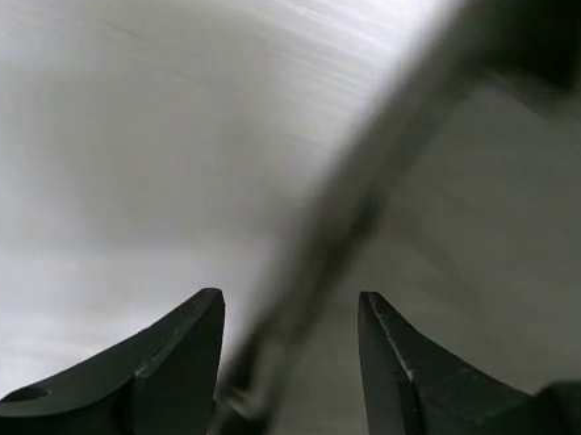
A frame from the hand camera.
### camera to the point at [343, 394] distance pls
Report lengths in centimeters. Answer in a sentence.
The estimated depth of the point at [343, 394] from the camera is 23.2 cm.

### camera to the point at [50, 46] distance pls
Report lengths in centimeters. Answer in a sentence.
The estimated depth of the point at [50, 46] from the camera is 12.7 cm.

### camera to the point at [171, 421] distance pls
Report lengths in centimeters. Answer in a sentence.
The estimated depth of the point at [171, 421] from the camera is 9.8 cm.

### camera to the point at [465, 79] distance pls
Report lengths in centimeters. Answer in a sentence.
The estimated depth of the point at [465, 79] from the camera is 14.4 cm.

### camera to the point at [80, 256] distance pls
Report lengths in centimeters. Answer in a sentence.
The estimated depth of the point at [80, 256] from the camera is 17.3 cm.

